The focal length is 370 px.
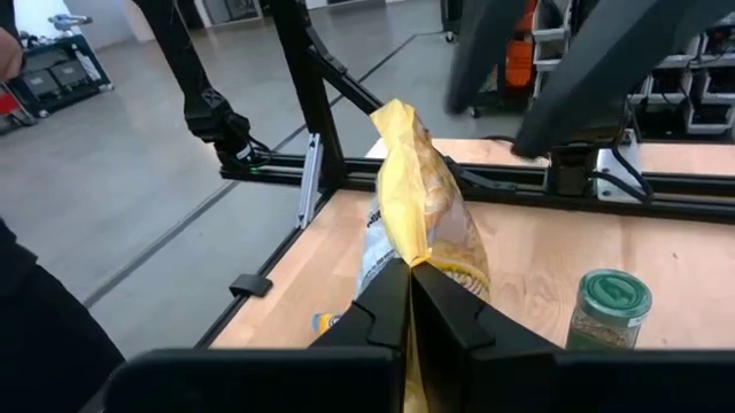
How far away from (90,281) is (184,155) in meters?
1.39

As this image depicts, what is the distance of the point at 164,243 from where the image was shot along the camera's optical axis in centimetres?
206.5

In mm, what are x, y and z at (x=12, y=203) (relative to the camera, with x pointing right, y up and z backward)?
(-2845, 39, -2927)

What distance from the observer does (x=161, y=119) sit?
153.33 inches

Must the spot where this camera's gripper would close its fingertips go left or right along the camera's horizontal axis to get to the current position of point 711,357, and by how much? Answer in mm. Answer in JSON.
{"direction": "right", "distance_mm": 21}

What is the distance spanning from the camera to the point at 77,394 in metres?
0.76

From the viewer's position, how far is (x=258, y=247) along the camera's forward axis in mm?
1876

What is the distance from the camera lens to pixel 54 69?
4.46m

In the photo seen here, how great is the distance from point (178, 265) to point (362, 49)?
3.28m

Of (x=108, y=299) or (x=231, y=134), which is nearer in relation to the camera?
(x=231, y=134)

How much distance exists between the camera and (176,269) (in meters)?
1.86

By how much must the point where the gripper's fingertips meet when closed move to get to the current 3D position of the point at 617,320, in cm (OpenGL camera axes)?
(15.9, -5.8, -14.1)

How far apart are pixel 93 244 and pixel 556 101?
2.72 m

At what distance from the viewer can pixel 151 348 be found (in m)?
1.48

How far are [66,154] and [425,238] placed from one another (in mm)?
4659

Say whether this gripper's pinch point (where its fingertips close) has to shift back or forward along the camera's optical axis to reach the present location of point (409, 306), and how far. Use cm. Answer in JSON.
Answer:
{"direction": "back", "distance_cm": 3.0}

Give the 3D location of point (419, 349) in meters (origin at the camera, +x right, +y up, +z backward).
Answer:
(0.012, -0.034, -0.089)

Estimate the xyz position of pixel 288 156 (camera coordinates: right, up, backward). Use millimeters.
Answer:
(-161, 104, -744)

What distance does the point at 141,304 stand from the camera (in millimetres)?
1695

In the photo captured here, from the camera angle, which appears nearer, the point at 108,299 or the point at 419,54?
the point at 108,299

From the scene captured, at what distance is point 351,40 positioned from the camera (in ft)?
14.79

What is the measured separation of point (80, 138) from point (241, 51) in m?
2.19

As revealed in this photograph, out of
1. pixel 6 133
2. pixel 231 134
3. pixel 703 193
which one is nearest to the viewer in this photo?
pixel 703 193

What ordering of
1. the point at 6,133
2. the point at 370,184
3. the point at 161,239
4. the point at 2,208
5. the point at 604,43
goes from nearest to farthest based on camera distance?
the point at 604,43
the point at 370,184
the point at 161,239
the point at 2,208
the point at 6,133

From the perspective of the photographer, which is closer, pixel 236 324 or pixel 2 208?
pixel 236 324

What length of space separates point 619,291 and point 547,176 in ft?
0.90

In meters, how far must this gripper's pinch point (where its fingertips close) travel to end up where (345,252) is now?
0.41
